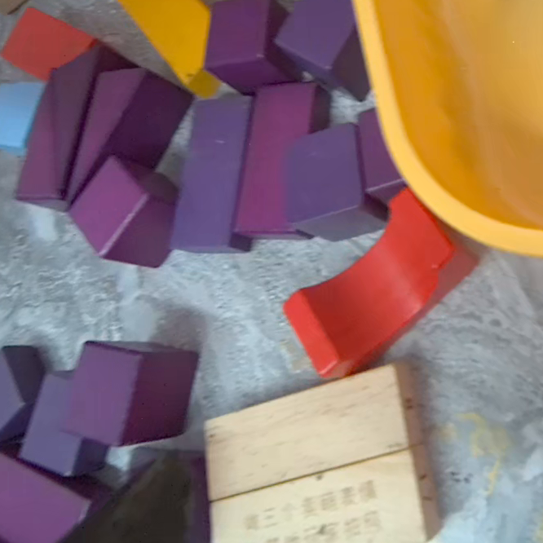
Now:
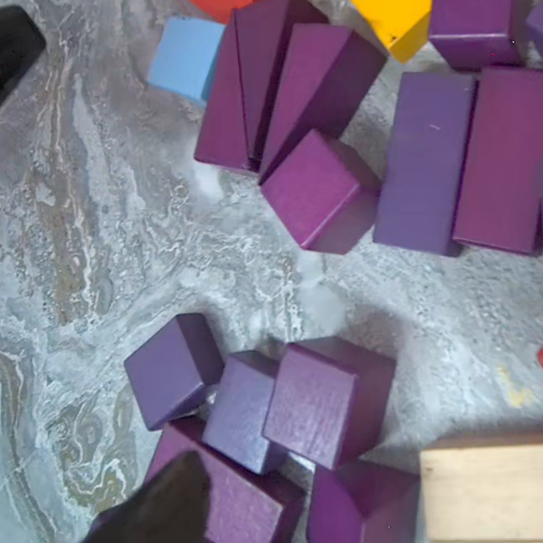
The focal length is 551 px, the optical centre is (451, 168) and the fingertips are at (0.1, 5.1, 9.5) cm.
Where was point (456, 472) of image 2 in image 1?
[233, 432]
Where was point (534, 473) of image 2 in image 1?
[295, 417]
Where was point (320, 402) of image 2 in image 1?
[107, 388]
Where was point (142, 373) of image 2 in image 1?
out of view
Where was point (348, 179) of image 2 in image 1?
[138, 192]
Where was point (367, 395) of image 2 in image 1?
[164, 382]
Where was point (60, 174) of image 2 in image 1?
out of view
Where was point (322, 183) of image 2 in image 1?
[118, 198]
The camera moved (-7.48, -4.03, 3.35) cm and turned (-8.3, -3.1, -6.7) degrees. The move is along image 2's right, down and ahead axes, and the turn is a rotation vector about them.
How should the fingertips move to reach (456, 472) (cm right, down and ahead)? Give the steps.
Same point in image 1: (233, 432)
Lens distortion: small
With the camera's turn undone = (233, 432) rotated by (8.3, 3.1, 6.7) degrees = (254, 313)
Disparity in x = 254 − 456 = -202 px
Pixels from centre = 254 − 451 = -197 px
Depth = (focal length × move right − pixels from centre × move ahead) ÷ disparity = (551 × (-7.48) − (-197) × 3.35) ÷ (-202) = (-4121.48 − (-659.95)) ÷ (-202) = -3461.53 ÷ (-202) = 17.1 cm
Right of the camera ≈ 0.2 cm
Down from the camera ≈ 8.8 cm
From the fingertips = (right, down, depth) − fingertips = (0.2, 8.8, 17.1) − (0.1, 5.1, 9.5) = (0.1, 3.7, 7.6) cm
If I closed now, would that point be between the fingertips? no
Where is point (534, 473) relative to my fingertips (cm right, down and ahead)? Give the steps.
Same point in image 1: (295, 417)
Lens distortion: small
With the camera's turn undone = (295, 417) rotated by (8.3, 3.1, 6.7) degrees = (312, 307)
Disparity in x = 312 − 534 = -222 px
Pixels from centre = 312 − 451 = -139 px
Depth = (focal length × move right − pixels from centre × move ahead) ÷ disparity = (551 × (-7.48) − (-139) × 3.35) ÷ (-222) = (-4121.48 − (-465.65)) ÷ (-222) = -3655.83 ÷ (-222) = 16.5 cm
Right of the camera ≈ 2.5 cm
Down from the camera ≈ 8.6 cm
From the fingertips = (right, down, depth) − fingertips = (2.5, 8.6, 16.5) − (0.1, 5.1, 9.5) = (2.4, 3.5, 7.0) cm
If I closed now, would that point be between the fingertips? no
